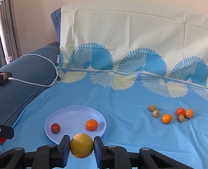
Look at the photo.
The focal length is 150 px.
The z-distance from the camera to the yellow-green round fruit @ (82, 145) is 0.111 metres.
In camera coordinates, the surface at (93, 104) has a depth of 0.598 metres.
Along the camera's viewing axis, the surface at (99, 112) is 0.514 metres out.
